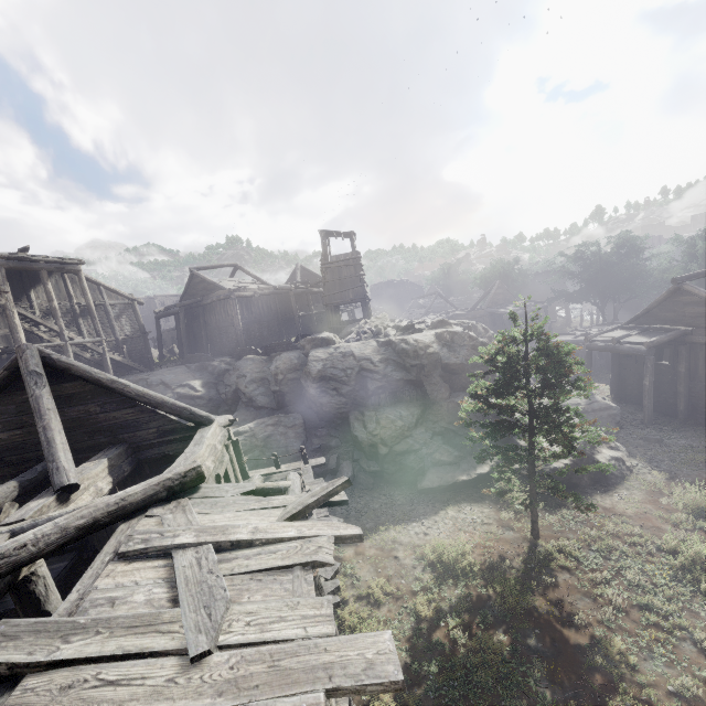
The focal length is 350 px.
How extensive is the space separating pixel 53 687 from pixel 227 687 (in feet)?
4.84

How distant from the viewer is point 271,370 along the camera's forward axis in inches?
906

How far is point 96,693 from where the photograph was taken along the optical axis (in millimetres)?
2986

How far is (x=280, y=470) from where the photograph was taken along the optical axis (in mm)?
14008

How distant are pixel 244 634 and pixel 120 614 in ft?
4.44

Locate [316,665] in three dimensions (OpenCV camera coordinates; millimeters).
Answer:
(-343, 2905, 3279)

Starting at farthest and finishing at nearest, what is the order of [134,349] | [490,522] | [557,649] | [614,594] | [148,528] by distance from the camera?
1. [134,349]
2. [490,522]
3. [614,594]
4. [557,649]
5. [148,528]

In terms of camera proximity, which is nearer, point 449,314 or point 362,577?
point 362,577

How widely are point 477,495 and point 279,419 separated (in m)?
10.8

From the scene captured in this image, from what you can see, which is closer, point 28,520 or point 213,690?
point 213,690

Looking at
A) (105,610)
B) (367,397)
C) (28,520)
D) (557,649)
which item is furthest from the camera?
(367,397)

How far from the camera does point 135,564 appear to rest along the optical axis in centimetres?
458

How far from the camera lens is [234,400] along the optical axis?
2581 cm

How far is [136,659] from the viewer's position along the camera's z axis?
3.31 m

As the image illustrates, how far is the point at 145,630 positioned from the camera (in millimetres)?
3525

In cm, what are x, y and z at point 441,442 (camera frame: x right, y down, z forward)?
(439, 445, 1745)

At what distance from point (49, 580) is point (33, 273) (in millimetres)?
25503

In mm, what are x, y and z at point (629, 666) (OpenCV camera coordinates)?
(6247, 7095, 7980)

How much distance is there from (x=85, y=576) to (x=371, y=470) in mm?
13447

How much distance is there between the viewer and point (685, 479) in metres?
14.6

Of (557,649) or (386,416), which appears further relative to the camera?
(386,416)

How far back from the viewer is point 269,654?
336 centimetres

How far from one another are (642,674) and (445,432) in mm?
10700
